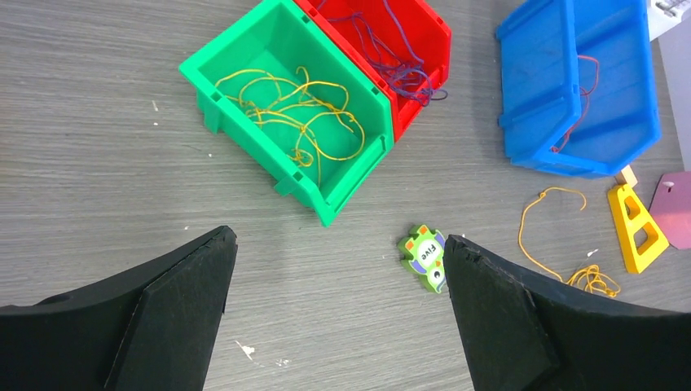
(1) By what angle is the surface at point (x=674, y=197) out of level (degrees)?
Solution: 81
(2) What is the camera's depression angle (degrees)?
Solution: 67
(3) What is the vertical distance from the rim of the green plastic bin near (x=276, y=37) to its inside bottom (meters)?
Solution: 0.077
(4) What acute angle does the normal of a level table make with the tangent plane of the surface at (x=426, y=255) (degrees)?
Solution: 89
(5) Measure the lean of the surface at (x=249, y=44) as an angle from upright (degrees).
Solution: 0
